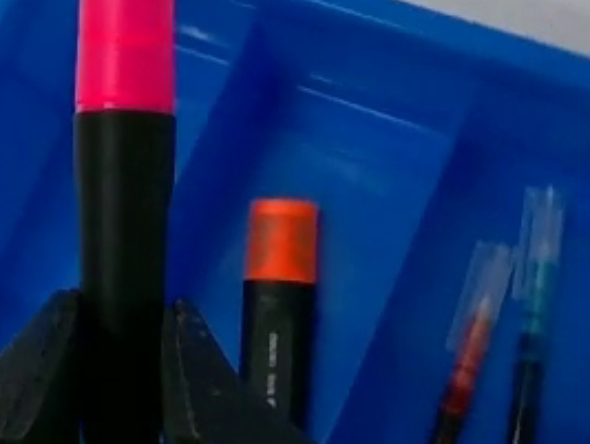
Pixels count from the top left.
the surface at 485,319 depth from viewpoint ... 33.3 centimetres
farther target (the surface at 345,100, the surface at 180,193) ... The surface at 345,100
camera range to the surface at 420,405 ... 33.3 centimetres
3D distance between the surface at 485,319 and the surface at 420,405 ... 3.9 centimetres
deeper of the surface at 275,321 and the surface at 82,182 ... The surface at 275,321
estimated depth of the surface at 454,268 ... 34.4 centimetres
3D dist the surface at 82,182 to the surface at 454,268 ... 23.6 centimetres
